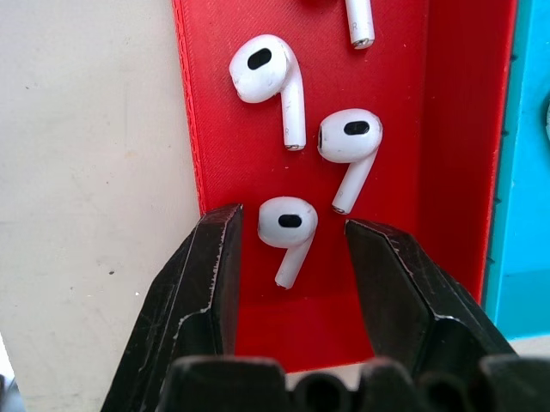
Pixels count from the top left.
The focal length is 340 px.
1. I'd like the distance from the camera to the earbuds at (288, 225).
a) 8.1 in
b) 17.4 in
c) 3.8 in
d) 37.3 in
c) 3.8 in
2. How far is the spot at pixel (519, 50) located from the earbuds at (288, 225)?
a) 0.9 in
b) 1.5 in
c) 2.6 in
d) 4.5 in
c) 2.6 in
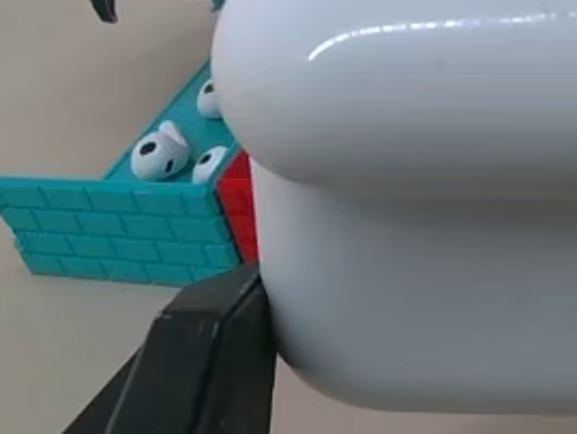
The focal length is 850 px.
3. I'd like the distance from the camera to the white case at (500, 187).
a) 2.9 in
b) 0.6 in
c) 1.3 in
a) 2.9 in
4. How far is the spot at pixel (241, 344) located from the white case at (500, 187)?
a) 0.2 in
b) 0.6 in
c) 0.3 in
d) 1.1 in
d) 1.1 in
